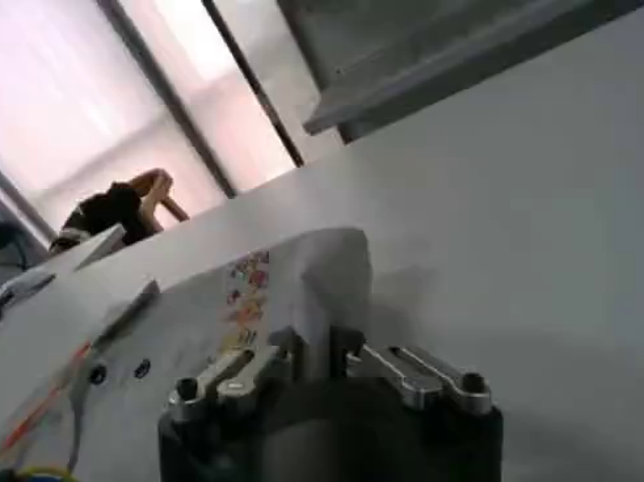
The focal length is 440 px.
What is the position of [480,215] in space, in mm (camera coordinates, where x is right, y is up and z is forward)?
(103, 17, 287)

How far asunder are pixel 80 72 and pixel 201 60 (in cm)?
60.7

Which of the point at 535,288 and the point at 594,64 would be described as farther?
the point at 594,64

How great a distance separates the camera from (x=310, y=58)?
4.519ft

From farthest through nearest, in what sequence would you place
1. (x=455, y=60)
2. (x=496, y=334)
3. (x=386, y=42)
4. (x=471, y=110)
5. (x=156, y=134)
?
1. (x=156, y=134)
2. (x=386, y=42)
3. (x=455, y=60)
4. (x=471, y=110)
5. (x=496, y=334)

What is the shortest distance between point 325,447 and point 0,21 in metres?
2.396

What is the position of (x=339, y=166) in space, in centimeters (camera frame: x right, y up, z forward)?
(1.9, 8.6, 51.3)

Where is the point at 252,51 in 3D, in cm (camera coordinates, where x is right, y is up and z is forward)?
(-25.8, 69.8, 160.4)

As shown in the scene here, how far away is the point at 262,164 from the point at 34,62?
1.119m

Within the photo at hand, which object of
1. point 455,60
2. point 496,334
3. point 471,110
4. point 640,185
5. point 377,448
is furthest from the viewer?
point 455,60

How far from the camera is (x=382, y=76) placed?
109.0 cm

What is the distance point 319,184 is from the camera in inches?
19.61

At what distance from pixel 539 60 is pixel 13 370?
2.338 feet

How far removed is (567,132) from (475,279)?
6.05 inches

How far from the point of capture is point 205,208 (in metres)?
2.113

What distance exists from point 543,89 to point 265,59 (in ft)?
4.550

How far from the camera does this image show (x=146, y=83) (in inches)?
71.47

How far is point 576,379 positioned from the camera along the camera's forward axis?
0.166m

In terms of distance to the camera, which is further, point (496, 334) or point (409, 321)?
point (409, 321)

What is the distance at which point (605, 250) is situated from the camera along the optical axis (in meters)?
0.210

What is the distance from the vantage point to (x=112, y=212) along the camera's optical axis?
1851 mm

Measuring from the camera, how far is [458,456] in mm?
120

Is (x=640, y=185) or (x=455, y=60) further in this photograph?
(x=455, y=60)
